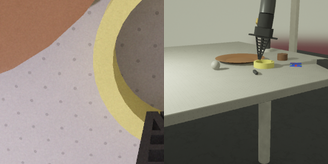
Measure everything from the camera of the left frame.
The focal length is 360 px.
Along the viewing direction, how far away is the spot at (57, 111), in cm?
20.8 cm.
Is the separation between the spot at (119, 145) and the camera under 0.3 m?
Yes.
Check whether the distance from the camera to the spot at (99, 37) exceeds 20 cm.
No.
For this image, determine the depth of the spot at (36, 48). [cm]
17.7 cm.
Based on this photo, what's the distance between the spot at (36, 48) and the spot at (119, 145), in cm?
7.6 cm.
